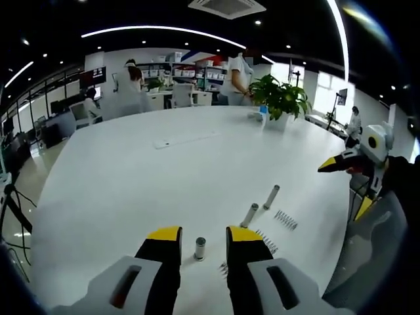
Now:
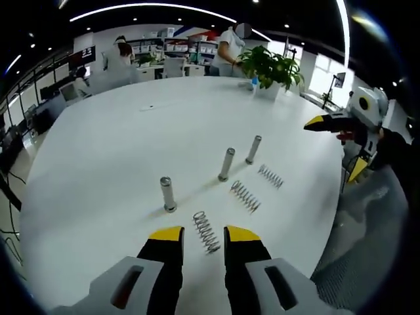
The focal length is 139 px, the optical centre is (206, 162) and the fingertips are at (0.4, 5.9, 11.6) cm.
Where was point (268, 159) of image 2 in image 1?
[282, 202]
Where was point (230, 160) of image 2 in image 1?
[253, 214]
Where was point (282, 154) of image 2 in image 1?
[295, 194]
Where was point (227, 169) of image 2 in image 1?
[249, 220]
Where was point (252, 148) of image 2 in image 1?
[270, 196]
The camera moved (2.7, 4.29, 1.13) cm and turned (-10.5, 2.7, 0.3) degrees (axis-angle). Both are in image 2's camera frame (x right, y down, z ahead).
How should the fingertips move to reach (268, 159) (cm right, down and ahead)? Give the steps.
Same point in image 1: (282, 202)
Lens distortion: too large to triangulate
Estimated depth ≈ 27.4 cm
Right of the camera ≈ 13.0 cm
Down from the camera ≈ -0.7 cm
Offset = (right, down, depth) - fingertips = (13.0, -0.7, 27.4) - (0.4, 5.9, 11.6) = (12.6, -6.6, 15.8) cm
Between the fingers? no
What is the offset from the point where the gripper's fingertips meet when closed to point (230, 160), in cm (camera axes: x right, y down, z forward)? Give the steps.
Same point in image 1: (253, 214)
Lens distortion: too large to triangulate
Estimated depth ≈ 19.3 cm
Right of the camera = (x - centre x) · depth / focal length = (230 - 206) · 19.3 / 139 = 3.3 cm
Down from the camera = (y - centre y) · depth / focal length = (160 - 162) · 19.3 / 139 = -0.3 cm
Offset = (right, down, depth) - fingertips = (3.3, -0.3, 19.3) - (0.4, 5.9, 11.6) = (2.9, -6.2, 7.7) cm
Between the fingers? no
